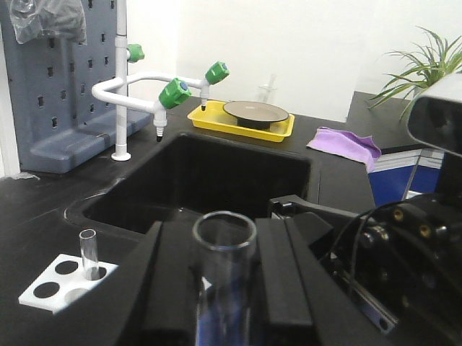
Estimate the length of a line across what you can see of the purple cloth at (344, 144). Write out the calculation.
Real size ~ 20.6 cm
Endpoints: (316, 132), (378, 158)
Size in pixels = sqrt((378 - 316)**2 + (158 - 132)**2) = 67 px
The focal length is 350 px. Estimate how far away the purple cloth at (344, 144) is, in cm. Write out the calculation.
Distance from the camera = focal length * real size / size in pixels = 350 * 20.6 / 67 = 107.6 cm
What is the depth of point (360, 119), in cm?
141.2
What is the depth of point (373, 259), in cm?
20.4
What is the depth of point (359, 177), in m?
0.934
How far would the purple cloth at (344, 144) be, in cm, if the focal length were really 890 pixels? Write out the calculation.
Distance from the camera = focal length * real size / size in pixels = 890 * 20.6 / 67 = 273.6 cm
